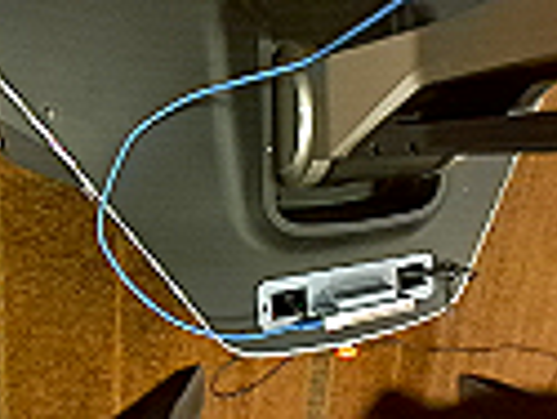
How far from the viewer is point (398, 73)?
249 mm

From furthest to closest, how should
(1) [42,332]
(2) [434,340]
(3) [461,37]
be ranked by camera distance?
(2) [434,340] > (1) [42,332] > (3) [461,37]

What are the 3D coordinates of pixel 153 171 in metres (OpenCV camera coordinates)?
(-0.111, -0.034, 0.355)

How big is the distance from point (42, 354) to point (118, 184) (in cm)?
48.8

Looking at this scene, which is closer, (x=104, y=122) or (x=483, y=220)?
(x=104, y=122)

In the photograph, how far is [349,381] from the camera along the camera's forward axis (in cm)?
91.0

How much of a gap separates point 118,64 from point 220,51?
3.55 inches

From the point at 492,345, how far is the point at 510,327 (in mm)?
67

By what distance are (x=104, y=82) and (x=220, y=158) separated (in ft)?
0.386

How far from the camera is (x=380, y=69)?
25.8 centimetres

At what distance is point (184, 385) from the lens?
109 mm

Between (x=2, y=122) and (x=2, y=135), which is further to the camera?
(x=2, y=135)

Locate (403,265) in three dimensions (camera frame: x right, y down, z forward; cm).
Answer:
(14.2, 6.4, 47.0)

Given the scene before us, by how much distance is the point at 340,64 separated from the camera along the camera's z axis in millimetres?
283

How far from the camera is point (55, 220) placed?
630 mm

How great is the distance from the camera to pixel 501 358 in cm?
107.3

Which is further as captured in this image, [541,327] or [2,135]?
[541,327]

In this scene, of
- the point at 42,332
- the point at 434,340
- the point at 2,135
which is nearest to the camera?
the point at 2,135

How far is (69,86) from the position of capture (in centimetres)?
32.8

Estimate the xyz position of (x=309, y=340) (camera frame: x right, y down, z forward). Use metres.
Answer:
(0.032, 0.136, 0.421)

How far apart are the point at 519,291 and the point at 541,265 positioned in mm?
91

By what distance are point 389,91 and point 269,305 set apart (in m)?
0.243

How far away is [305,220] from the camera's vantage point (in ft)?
1.336
